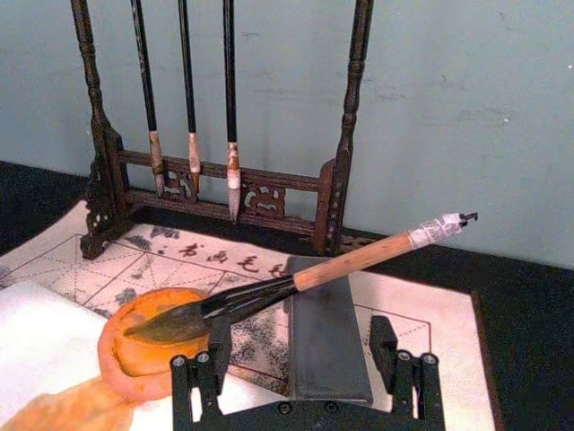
> Which is the more distant of point (x=380, y=120) and the grey block at (x=325, y=337)?
Point (x=380, y=120)
> Point (x=15, y=385) and point (x=55, y=243): how much farther off is the second one?
15.4 cm
> Which one is more in the foreground, point (x=57, y=161) or point (x=163, y=43)?
Point (x=163, y=43)
> How much distance separates the camera from point (x=66, y=240)?
40.9 cm
> quick q: point (x=452, y=210) under 67 cm from the cam? Write 1 for yes and 0 for no.
1
> How far is point (x=452, y=210) to the grey block at (x=325, y=337)?
27.5 cm
